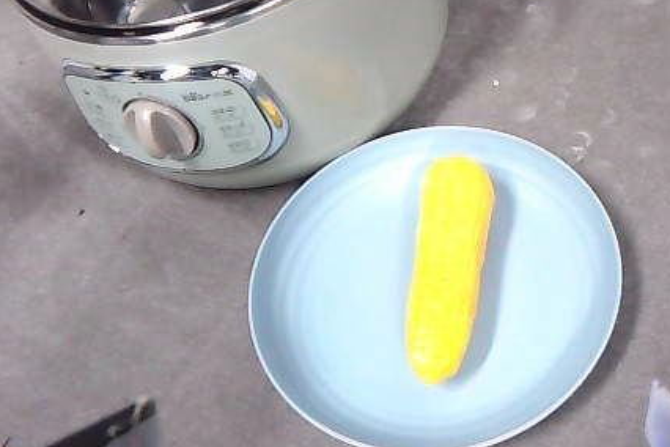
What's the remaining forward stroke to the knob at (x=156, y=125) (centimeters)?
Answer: 26.7
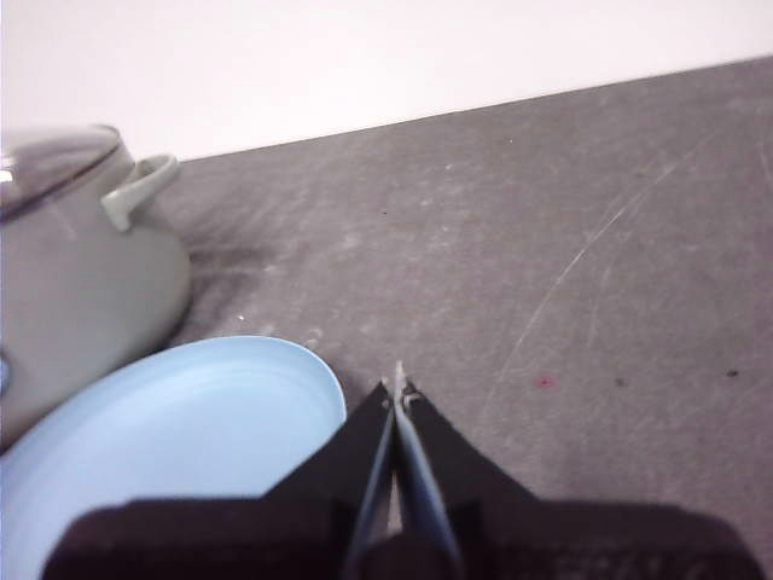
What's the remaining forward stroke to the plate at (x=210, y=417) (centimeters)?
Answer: 15.8
